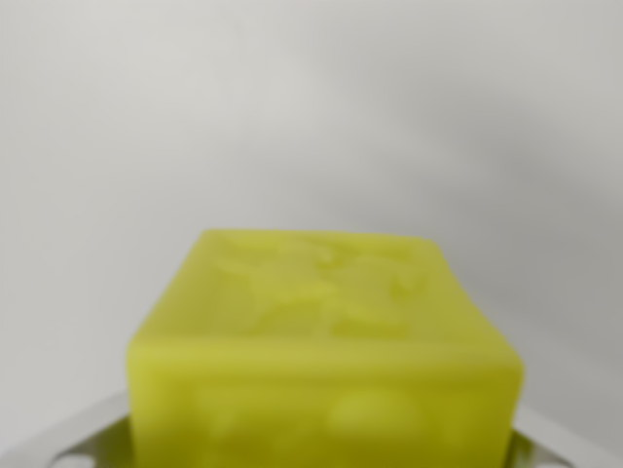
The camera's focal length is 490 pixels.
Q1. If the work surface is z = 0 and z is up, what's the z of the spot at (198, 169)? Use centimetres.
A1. 0 cm.

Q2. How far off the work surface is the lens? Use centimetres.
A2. 36 cm.

